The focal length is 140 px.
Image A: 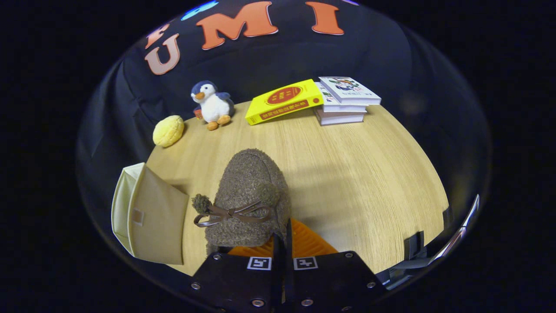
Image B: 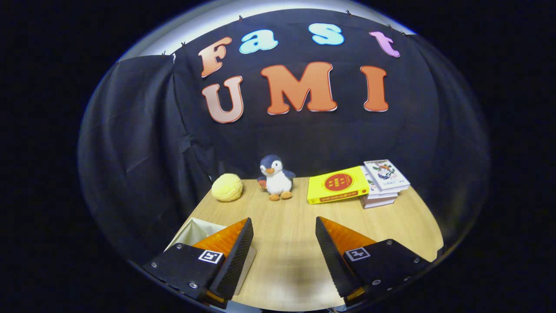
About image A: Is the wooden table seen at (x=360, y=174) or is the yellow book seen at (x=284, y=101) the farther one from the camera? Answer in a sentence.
Checking the wooden table seen at (x=360, y=174) against the yellow book seen at (x=284, y=101), the farther from the camera turns out to be the yellow book.

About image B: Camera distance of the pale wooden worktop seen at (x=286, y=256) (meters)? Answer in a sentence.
The pale wooden worktop seen at (x=286, y=256) lies at roughly 0.363 m from the camera.

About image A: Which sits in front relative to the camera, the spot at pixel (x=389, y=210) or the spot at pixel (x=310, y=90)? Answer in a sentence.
Comparing how far the spot at pixel (x=389, y=210) and the spot at pixel (x=310, y=90) are from the camera, the nearer is the spot at pixel (x=389, y=210).

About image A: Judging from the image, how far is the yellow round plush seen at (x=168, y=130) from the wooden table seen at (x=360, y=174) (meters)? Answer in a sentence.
The vector from the yellow round plush seen at (x=168, y=130) to the wooden table seen at (x=360, y=174) has a length of 0.700 m.

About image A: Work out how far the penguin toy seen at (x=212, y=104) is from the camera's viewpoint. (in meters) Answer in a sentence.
The camera's distance to the penguin toy seen at (x=212, y=104) comes out to 0.445 m.

